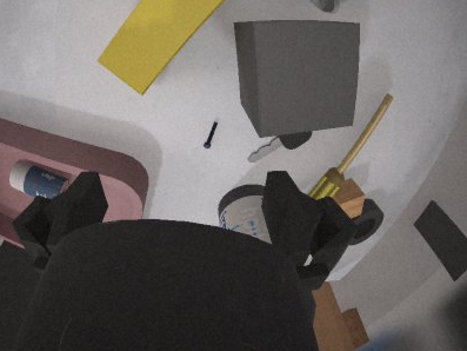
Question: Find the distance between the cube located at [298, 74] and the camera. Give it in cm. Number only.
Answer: 10.2

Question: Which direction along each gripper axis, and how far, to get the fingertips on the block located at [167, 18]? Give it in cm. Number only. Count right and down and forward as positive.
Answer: -0.6, -8.0, 2.6

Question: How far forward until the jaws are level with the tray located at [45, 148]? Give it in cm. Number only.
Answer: 4.0

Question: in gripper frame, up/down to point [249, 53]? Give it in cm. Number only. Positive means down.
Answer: -6.3

